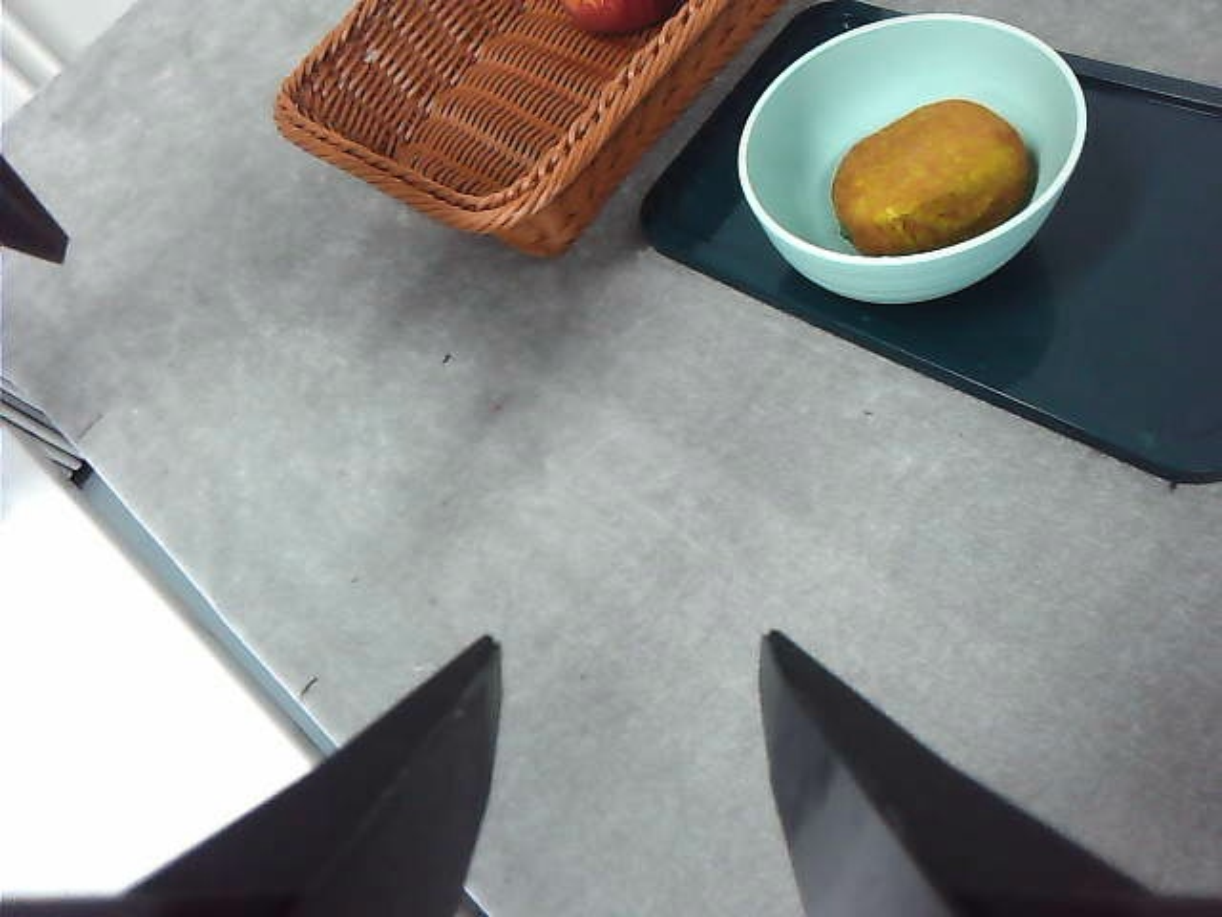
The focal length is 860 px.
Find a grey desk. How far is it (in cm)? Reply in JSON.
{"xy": [631, 478], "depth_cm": 34.8}
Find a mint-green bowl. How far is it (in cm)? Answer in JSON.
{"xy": [821, 86], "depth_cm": 35.2}
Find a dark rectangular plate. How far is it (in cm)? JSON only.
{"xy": [1070, 344], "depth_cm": 31.8}
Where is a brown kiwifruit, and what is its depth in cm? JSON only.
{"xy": [932, 176], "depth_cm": 31.5}
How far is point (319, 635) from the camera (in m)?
0.360
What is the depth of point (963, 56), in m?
0.339
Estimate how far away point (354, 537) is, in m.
0.377
